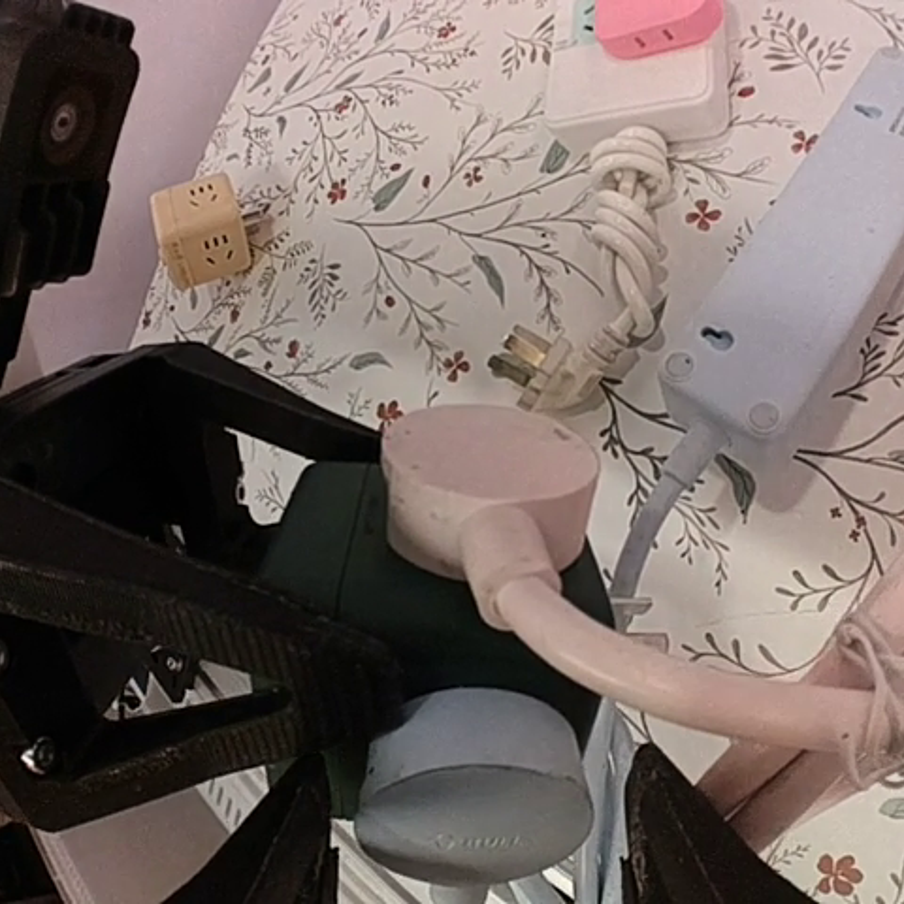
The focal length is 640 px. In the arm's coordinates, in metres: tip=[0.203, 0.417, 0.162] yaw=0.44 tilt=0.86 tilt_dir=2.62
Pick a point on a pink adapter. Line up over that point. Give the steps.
Pink adapter: at (637, 29)
Going straight down, the gripper lands at: (477, 780)
Gap right in the image ≈ 0.022 m
Gap up in the image ≈ 0.242 m
Image right, in the arm's axes = (cos(yaw), sin(yaw)) = (cos(0.44), sin(0.44)) = (0.905, 0.426)
Image up, in the arm's axes = (-sin(yaw), cos(yaw)) = (-0.426, 0.905)
Move = gap right · image right + gap up · image up = 0.022 · (0.905, 0.426) + 0.242 · (-0.426, 0.905) = (-0.083, 0.228) m
New position = tip + move = (0.203, 0.417) + (-0.083, 0.228) = (0.120, 0.645) m
Length of the move = √((-0.083)² + 0.228²) = 0.243 m
Lined up before the move (within 0.02 m)? 0.243 ≥ 0.02, so no
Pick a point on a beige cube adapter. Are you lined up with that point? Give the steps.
Beige cube adapter: at (196, 215)
Going straight down, the gripper lands at: (477, 780)
Gap right in the image ≈ -0.270 m
Gap up in the image ≈ 0.269 m
Image right, in the arm's axes = (cos(yaw), sin(yaw)) = (cos(0.44), sin(0.44)) = (0.905, 0.426)
Image up, in the arm's axes = (-sin(yaw), cos(yaw)) = (-0.426, 0.905)
Move = gap right · image right + gap up · image up = -0.270 · (0.905, 0.426) + 0.269 · (-0.426, 0.905) = (-0.359, 0.128) m
New position = tip + move = (0.203, 0.417) + (-0.359, 0.128) = (-0.156, 0.545) m
Length of the move = √((-0.359)² + 0.128²) = 0.381 m
Lined up (within 0.02 m)? 0.381 ≥ 0.02, so no
